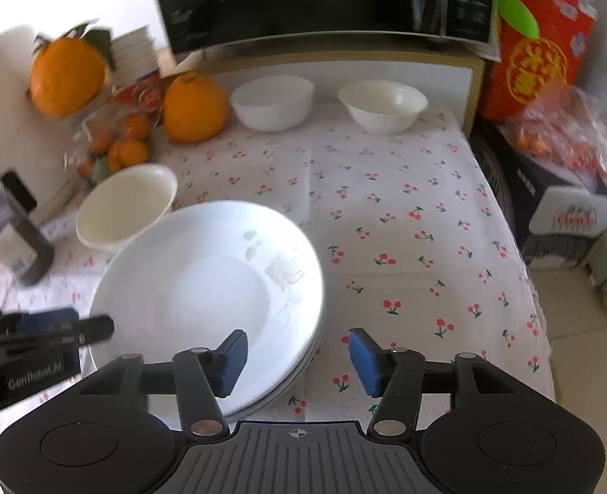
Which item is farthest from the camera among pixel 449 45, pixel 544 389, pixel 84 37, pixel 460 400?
pixel 449 45

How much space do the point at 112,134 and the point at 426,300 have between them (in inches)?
15.84

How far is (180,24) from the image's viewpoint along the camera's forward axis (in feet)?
1.05

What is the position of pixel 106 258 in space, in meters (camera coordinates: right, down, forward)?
(-0.211, 0.011, 0.288)

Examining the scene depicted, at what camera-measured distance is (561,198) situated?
0.42 meters

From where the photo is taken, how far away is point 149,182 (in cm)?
31.3

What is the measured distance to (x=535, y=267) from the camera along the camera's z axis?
575mm

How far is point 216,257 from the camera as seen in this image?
0.26 meters

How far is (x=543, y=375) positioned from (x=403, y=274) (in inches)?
5.84

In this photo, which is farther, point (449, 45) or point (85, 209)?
point (449, 45)

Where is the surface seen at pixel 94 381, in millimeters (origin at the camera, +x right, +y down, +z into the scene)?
(-56, 35, 65)

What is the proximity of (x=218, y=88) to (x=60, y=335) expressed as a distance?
1.193 feet

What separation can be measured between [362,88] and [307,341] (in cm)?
37.0

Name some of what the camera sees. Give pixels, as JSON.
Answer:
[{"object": "red box", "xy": [537, 50]}]

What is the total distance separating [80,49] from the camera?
0.23m

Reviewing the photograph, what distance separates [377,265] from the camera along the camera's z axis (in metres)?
0.26

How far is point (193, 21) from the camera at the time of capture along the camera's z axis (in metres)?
0.32

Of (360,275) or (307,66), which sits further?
(307,66)
